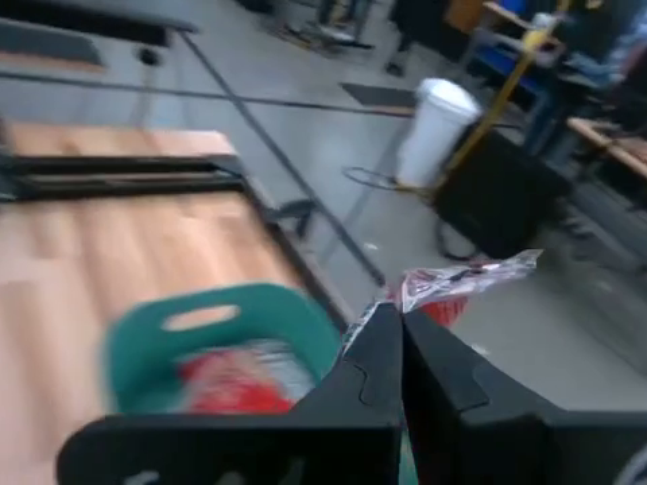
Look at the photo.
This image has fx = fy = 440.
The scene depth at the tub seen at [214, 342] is 0.44 meters.
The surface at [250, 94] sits 3.01 meters from the camera.
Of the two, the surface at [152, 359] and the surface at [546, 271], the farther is the surface at [546, 271].
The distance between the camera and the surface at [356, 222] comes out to 2.28 meters.
